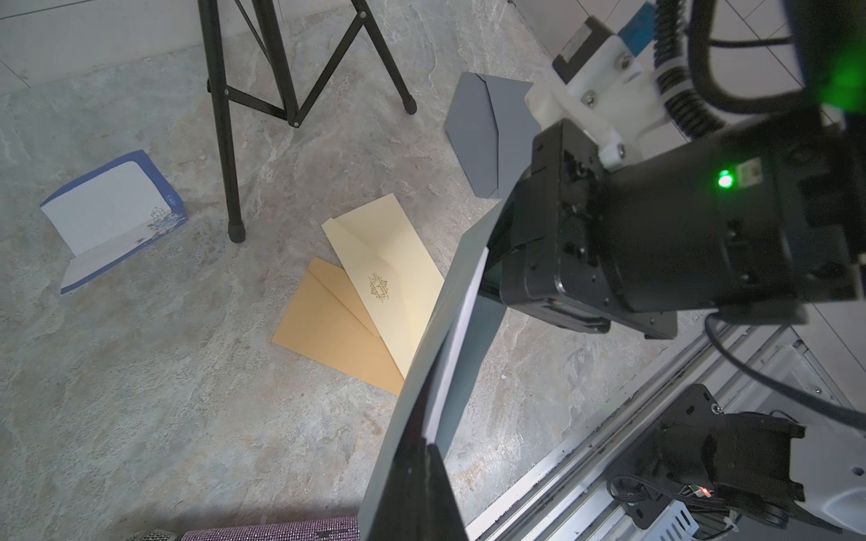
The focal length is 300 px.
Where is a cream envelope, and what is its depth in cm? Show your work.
Pixel: (389, 265)
Edge pixels: (362, 301), (433, 262)
Span in the image = √((433 − 362)² + (301 − 262)²) = 81 px
Physical span ≈ 10.5 cm
Distance = focal length × physical span / span in the image = 300 × 10.5 / 81 = 38.9 cm
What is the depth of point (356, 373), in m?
0.35
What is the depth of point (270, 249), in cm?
37.2
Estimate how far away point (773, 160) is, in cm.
8.2
